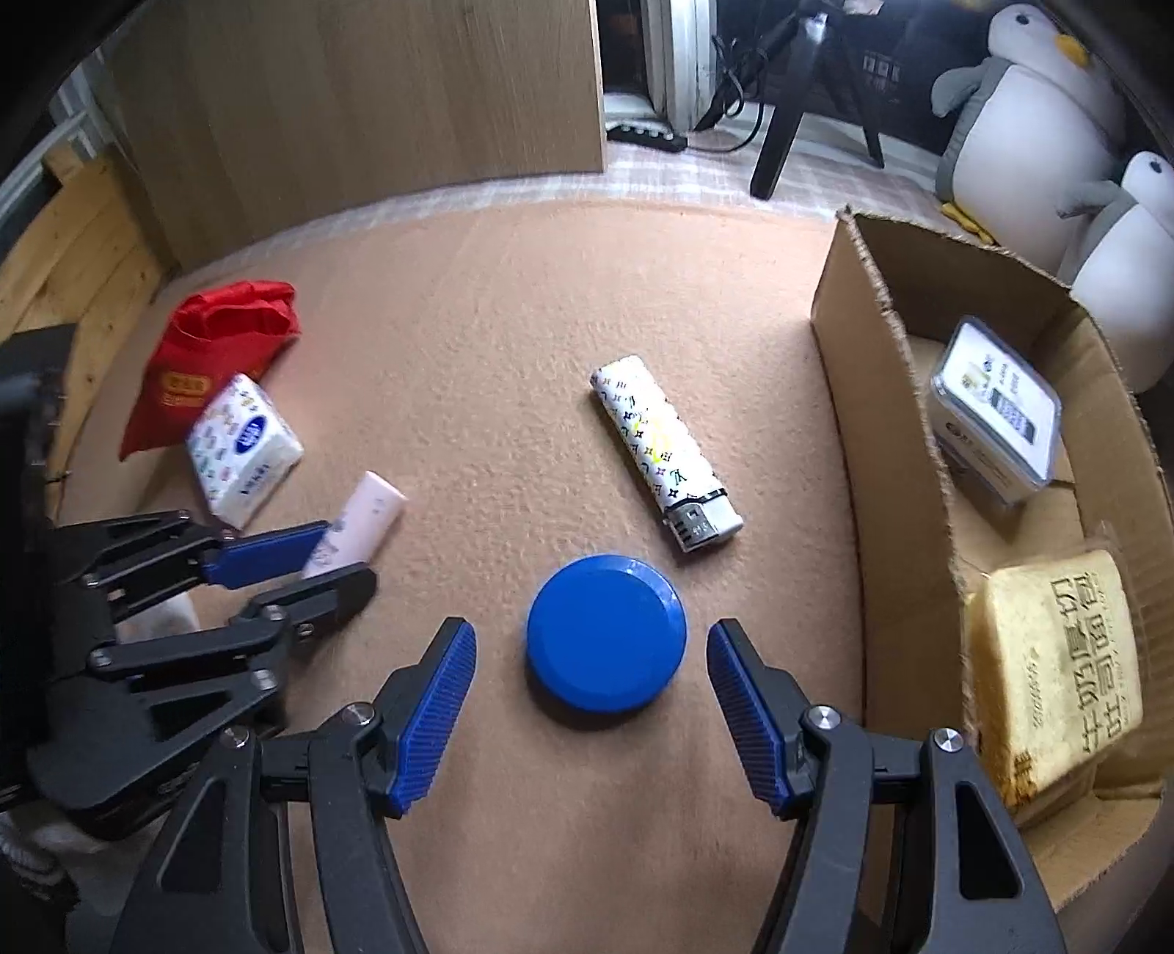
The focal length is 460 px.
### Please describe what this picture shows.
The picture shows black robotic grippers with blue pads above a work surface holding several small household items, with an open cardboard box on the right and plush penguins in the background.

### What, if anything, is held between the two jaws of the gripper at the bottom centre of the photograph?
Nothing; the jaws are open.

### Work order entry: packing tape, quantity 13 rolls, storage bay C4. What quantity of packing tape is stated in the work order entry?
The work order entry states a quantity of 13 rolls.

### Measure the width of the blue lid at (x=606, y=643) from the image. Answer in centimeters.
Approx. 5.0 cm

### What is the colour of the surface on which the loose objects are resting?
The objects are resting on a tan or light brown surface.

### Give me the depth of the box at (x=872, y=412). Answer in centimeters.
Approx. 12.9 cm

